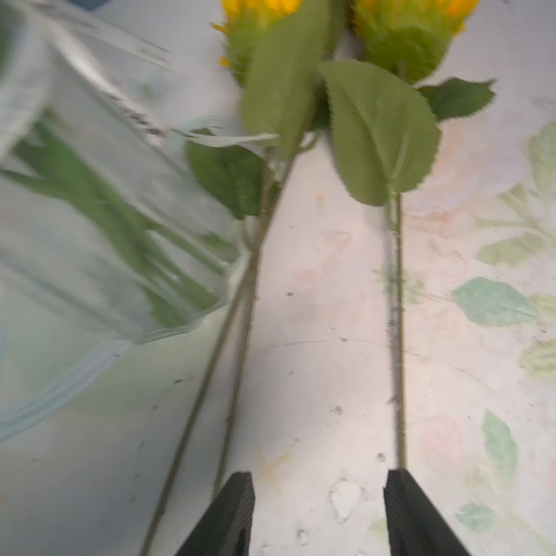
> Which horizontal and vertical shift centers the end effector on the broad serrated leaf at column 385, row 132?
Right by 40 millimeters / up by 86 millimeters.
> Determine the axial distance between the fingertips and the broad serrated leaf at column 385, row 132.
145 millimeters.
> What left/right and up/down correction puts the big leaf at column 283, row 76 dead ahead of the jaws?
Left by 20 millimeters / up by 112 millimeters.
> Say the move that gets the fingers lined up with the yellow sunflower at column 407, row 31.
Right by 51 millimeters / up by 135 millimeters.
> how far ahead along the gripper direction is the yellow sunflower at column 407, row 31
163 millimeters.
